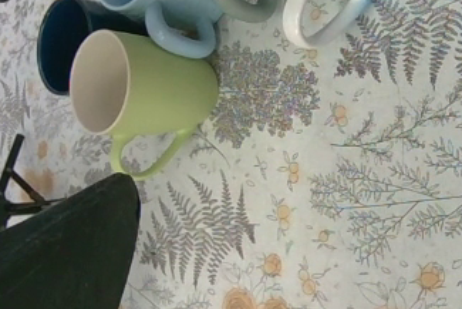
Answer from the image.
Set the gripper width for the green mug seen at (144, 90): how wide is it? Tell me briefly.

0.108 m or so.

How far is the green mug seen at (144, 90) from me, looking through this camera? Tell me briefly.

Looks like 0.463 m.

